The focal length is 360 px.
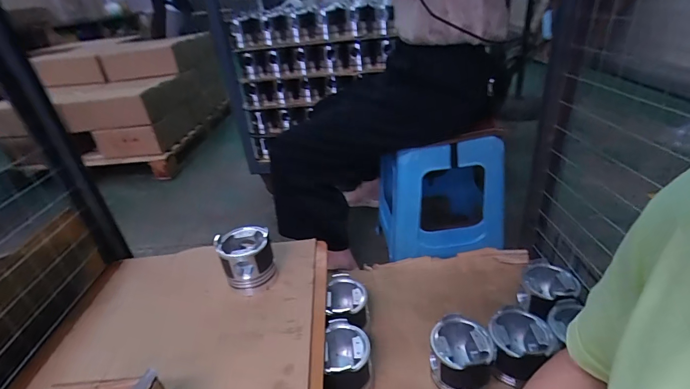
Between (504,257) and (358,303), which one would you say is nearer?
(358,303)

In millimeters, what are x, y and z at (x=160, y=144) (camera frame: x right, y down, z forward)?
(-914, -249, 1772)

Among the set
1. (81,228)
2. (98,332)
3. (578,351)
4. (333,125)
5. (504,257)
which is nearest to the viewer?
(578,351)

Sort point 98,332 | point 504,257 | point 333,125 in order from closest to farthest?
point 98,332 < point 504,257 < point 333,125

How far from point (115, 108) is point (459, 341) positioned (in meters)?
1.687

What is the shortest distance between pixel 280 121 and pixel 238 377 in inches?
41.92

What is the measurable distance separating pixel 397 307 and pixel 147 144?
1489 millimetres

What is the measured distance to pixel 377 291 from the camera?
814 millimetres

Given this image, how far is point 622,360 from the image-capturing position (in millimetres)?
222

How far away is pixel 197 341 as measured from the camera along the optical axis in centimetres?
59.2

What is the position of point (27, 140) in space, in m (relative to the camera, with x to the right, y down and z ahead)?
(-0.582, -0.099, 0.656)

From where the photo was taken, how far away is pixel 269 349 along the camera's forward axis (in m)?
0.579

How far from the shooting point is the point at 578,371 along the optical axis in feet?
1.050

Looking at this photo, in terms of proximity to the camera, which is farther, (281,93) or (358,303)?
(281,93)

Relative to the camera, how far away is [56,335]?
2.188 ft

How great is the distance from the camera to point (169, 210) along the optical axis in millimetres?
1620

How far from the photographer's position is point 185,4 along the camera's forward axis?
7.561 feet

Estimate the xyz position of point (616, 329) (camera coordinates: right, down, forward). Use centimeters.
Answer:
(20.6, 10.2, 27.1)

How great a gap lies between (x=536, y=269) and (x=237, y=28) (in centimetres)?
119.1

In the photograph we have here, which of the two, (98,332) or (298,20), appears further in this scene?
(298,20)

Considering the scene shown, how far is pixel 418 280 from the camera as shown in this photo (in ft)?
2.743

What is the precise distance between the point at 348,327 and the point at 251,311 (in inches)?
7.03

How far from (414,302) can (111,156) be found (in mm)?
1742
